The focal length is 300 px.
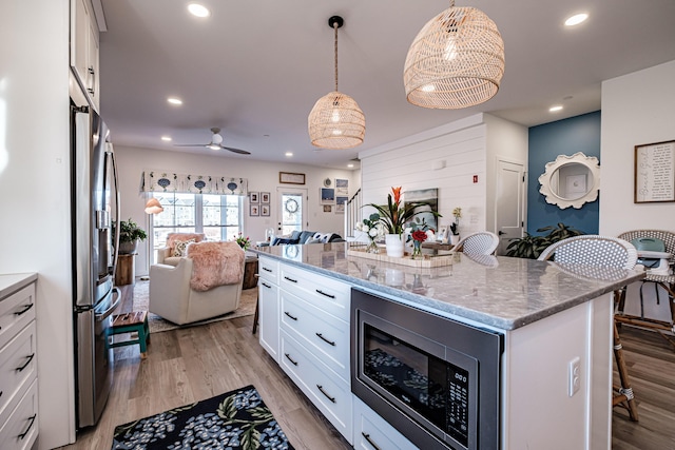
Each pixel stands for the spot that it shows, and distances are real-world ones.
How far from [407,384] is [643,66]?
13.9 feet

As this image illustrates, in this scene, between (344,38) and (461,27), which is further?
(344,38)

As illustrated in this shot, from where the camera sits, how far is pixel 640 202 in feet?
10.7

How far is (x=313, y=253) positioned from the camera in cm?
236

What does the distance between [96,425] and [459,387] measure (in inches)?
81.3

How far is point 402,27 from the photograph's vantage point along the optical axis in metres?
2.55

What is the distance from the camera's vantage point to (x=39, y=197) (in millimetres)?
1559

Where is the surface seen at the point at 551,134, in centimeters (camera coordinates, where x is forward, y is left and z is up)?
(496, -349, 148)

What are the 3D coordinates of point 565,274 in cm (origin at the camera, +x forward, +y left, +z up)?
(139, -105, -23)

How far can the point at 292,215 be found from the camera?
8.73m

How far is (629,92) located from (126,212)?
835 centimetres

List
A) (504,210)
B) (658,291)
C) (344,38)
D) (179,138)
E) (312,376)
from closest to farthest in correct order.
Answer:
(312,376) → (344,38) → (658,291) → (504,210) → (179,138)

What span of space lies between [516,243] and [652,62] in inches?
101

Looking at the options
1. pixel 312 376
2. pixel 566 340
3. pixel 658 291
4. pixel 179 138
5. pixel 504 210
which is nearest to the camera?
pixel 566 340

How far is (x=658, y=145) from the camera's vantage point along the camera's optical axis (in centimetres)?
314

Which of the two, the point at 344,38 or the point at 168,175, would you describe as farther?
the point at 168,175

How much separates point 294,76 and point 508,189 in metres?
3.77

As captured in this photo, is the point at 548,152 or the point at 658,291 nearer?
the point at 658,291

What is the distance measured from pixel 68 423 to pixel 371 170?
619cm

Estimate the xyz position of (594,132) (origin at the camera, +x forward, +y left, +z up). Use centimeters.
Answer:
(448, -379, 137)

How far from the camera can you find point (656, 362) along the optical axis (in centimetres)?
250

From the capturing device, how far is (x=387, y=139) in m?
6.03

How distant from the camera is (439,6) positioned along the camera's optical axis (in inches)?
90.7
